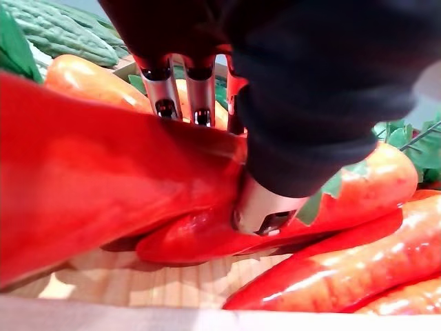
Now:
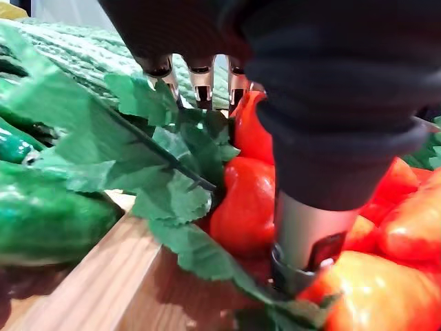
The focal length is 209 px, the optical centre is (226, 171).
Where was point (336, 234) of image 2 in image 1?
on the gripper
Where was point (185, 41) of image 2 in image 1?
on the gripper
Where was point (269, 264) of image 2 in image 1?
on the gripper
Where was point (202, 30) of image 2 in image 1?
on the gripper
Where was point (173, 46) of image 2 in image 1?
on the gripper
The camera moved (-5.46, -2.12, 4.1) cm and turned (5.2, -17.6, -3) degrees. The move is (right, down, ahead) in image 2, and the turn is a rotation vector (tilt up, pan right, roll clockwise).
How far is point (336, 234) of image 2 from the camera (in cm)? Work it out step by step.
Same point in image 1: it moves with the camera, so can't triangulate
Estimated depth ≈ 7.2 cm
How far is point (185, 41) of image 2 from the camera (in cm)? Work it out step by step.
Same point in image 1: it moves with the camera, so can't triangulate
Estimated depth ≈ 7.8 cm
